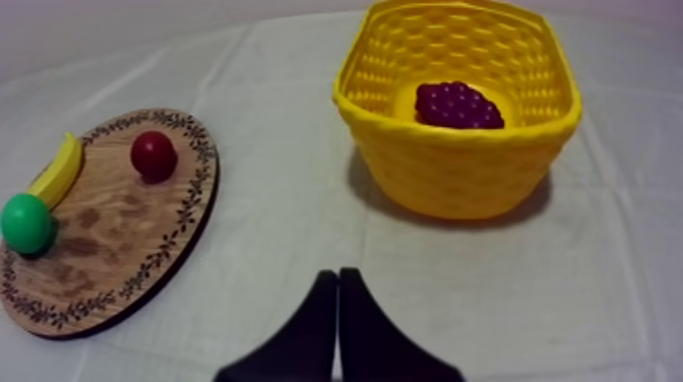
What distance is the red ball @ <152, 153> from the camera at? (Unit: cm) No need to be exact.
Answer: 35
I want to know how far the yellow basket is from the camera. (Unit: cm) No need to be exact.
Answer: 38
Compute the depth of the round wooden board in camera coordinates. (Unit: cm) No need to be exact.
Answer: 33
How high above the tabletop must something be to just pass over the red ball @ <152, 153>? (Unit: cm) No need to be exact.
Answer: 5
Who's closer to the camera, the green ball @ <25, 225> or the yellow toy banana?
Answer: green ball
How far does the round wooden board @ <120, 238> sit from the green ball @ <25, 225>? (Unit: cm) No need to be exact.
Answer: 12
